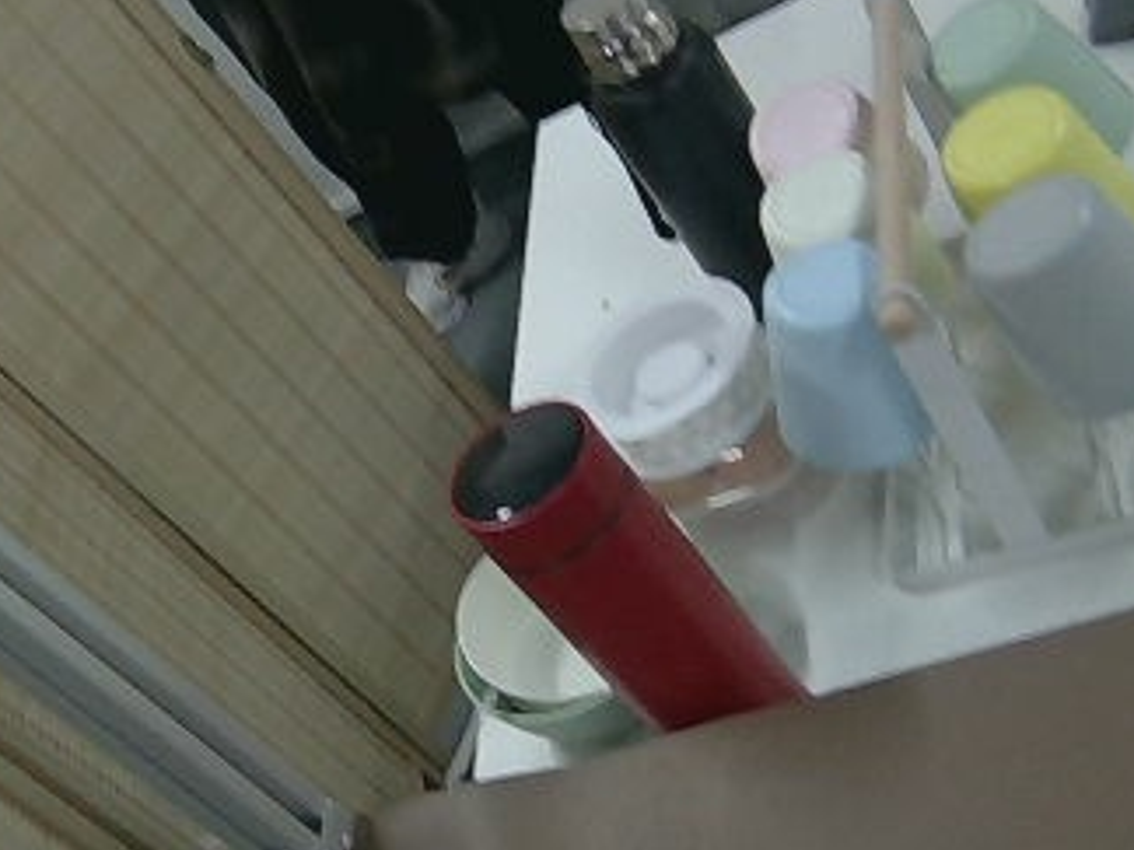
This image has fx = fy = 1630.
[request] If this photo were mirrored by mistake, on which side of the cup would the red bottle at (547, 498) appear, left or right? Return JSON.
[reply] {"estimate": "right"}
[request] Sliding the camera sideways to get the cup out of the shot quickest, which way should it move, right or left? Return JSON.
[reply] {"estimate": "left"}
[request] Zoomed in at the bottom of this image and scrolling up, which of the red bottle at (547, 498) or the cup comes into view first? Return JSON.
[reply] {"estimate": "the red bottle"}
